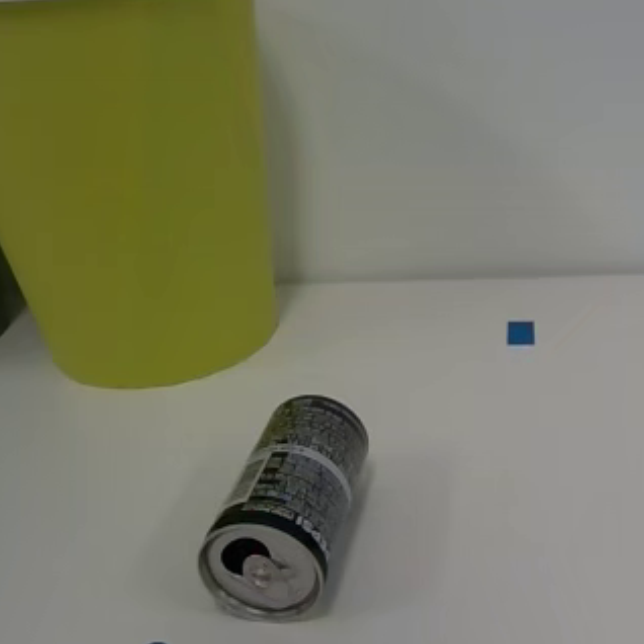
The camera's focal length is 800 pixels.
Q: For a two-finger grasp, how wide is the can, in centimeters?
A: 4.9
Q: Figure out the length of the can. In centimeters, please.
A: 11.2
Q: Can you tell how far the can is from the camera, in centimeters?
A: 31.8
